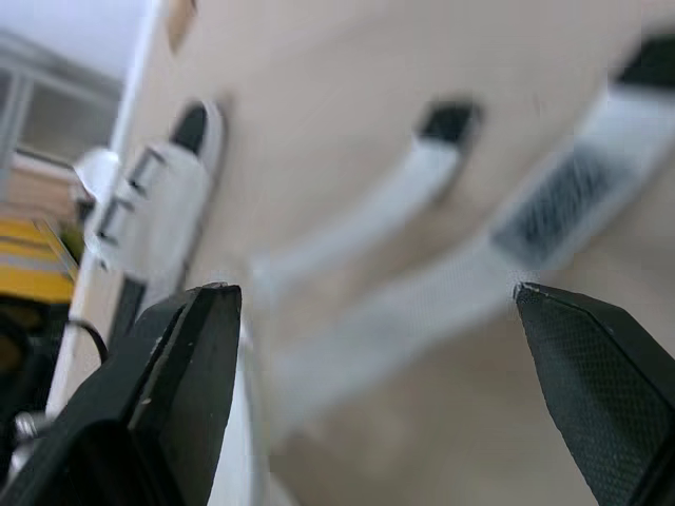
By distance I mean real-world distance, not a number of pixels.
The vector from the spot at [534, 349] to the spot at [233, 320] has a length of 7.1 centimeters.
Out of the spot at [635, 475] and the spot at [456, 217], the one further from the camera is the spot at [456, 217].
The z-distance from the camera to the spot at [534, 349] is 9.7 centimeters.
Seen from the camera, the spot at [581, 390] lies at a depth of 7.5 centimeters.
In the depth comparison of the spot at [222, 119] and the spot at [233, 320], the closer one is the spot at [233, 320].
